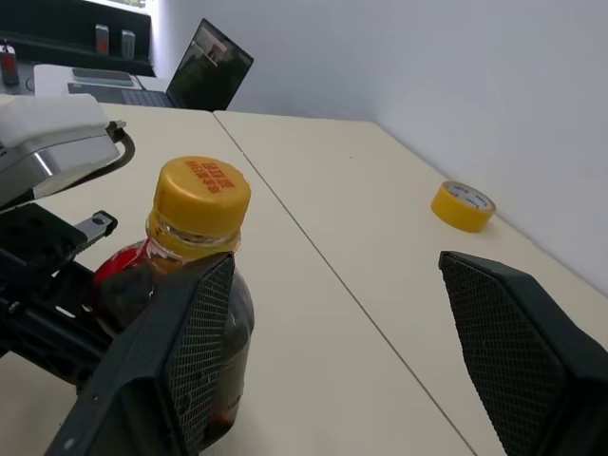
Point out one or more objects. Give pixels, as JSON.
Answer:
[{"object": "laptop", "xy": [204, 70]}]

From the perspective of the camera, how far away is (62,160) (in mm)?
115

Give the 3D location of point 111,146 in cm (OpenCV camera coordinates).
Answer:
(-6.5, -2.8, 13.1)

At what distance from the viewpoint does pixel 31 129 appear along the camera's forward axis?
10.9 centimetres

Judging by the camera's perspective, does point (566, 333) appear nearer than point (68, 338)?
Yes

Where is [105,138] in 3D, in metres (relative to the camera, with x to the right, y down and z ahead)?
(-0.067, -0.031, 0.130)

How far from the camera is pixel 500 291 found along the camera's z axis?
0.075 metres

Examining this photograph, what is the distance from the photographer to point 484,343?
0.080 m

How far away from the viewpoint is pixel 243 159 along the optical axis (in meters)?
0.525

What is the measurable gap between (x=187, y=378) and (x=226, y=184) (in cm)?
6.6

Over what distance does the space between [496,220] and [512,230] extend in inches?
1.09

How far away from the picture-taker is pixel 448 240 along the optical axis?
502 mm

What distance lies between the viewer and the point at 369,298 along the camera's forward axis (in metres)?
0.363

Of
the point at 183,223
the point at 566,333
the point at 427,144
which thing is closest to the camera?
the point at 566,333

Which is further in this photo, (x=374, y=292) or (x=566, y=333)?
(x=374, y=292)

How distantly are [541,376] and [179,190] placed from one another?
0.320ft

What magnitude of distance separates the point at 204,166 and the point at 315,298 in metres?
0.241

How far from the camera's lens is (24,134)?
0.354ft
